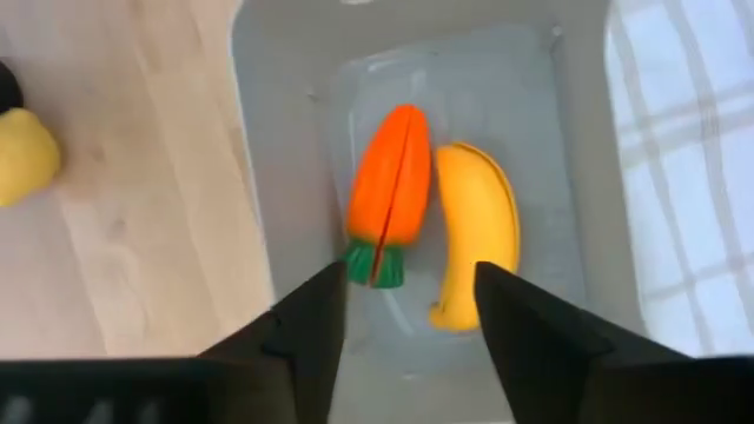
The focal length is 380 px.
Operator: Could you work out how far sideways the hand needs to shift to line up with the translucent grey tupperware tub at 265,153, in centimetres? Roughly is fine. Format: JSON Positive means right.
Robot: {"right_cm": -6}
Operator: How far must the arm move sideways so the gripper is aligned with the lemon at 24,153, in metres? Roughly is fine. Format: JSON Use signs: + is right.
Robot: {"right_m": -0.23}
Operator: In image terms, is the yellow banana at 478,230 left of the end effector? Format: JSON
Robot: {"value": false}
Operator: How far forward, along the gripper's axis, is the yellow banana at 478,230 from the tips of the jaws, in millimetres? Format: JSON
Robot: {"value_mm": 66}
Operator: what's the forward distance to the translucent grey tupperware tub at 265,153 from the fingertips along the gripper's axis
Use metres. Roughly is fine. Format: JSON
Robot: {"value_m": 0.06}
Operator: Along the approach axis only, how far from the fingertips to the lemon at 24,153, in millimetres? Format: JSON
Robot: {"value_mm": 131}
